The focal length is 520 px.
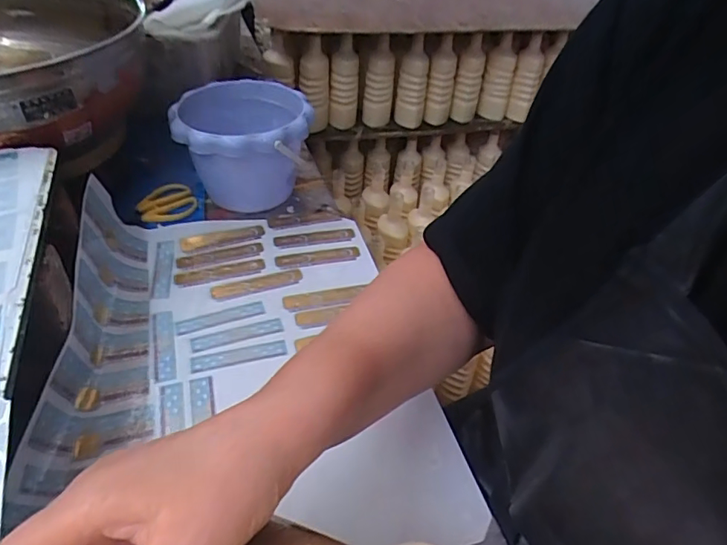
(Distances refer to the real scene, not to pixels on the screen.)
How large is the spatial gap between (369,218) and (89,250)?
0.873 metres

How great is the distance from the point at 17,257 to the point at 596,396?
369mm

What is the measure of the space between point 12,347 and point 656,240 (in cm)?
34.9

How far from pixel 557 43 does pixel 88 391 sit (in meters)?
1.421

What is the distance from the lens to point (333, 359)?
0.262 metres

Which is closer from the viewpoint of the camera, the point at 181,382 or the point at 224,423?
the point at 224,423

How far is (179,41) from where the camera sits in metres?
0.681

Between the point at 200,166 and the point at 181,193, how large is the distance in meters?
0.064

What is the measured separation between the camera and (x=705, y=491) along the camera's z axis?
0.684 feet

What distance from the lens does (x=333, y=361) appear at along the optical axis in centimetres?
26.1

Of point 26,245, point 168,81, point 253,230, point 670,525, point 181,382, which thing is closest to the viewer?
point 670,525

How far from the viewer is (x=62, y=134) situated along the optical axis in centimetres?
46.8

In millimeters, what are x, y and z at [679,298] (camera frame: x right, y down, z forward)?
(132, 11, 216)

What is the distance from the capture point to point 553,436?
0.861 feet

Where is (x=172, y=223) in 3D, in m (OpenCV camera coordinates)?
(-0.215, -0.055, 0.578)

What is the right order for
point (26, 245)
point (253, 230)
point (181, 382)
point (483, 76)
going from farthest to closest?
point (483, 76), point (253, 230), point (181, 382), point (26, 245)

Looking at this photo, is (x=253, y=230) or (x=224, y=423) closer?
(x=224, y=423)

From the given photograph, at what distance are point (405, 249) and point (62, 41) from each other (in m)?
0.760

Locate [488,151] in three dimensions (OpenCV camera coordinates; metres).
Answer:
(0.361, -0.350, 1.494)

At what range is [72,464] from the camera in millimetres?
379

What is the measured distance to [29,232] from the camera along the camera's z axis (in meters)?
0.369

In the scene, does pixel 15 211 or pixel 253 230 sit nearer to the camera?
pixel 15 211

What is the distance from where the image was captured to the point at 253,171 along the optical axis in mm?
557
